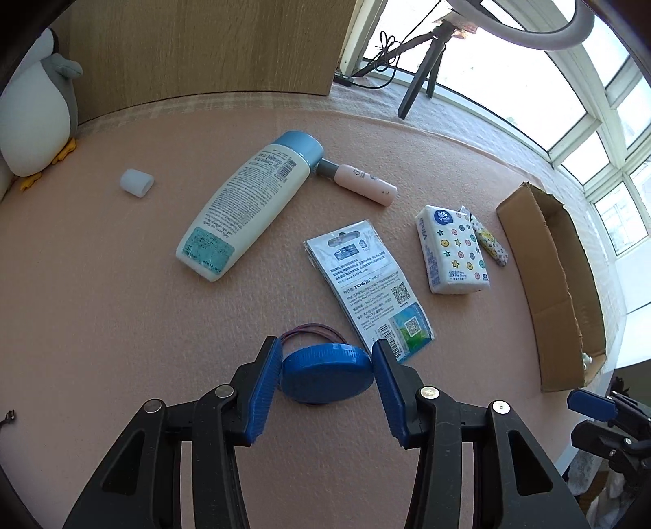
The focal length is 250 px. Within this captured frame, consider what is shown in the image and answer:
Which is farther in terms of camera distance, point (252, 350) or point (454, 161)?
point (454, 161)

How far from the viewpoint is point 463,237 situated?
0.19 m

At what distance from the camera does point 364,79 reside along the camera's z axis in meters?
0.33

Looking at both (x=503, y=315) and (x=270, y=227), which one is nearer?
(x=270, y=227)

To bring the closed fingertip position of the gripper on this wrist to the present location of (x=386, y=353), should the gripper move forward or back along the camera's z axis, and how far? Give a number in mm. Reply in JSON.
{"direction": "back", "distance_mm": 23}

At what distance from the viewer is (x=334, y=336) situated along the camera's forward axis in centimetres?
16.3

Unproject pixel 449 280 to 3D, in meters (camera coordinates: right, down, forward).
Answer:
(0.093, 0.002, 0.175)

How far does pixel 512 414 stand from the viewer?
0.06 m

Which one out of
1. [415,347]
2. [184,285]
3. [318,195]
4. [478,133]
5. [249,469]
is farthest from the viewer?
[478,133]

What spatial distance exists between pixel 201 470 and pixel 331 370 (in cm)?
7.5

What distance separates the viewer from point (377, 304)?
6.78 inches

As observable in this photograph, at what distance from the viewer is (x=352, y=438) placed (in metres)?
0.14

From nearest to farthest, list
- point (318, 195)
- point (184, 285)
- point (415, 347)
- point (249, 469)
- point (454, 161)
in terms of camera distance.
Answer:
point (249, 469), point (184, 285), point (415, 347), point (318, 195), point (454, 161)

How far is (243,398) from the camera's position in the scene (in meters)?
0.07

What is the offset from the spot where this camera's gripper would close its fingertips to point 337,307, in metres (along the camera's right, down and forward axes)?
(0.007, -0.015, 0.041)

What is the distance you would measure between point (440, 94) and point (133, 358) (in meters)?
0.66

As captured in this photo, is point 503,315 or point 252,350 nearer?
point 252,350

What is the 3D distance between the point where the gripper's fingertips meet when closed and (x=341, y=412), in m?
0.05

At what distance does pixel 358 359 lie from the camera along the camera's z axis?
4.44 inches

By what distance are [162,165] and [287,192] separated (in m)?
0.13

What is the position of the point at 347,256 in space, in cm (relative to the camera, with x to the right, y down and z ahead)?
(1.5, -1.6, 18.2)

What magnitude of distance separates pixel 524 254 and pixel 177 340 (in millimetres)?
359

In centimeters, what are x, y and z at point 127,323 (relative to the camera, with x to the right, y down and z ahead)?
(-13.5, 3.0, 12.7)

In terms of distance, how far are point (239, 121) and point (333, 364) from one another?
0.26 m

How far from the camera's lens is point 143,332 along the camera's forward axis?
129 mm

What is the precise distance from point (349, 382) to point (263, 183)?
139mm

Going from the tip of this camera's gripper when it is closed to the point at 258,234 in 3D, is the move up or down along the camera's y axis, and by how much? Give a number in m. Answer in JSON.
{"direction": "up", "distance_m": 0.064}
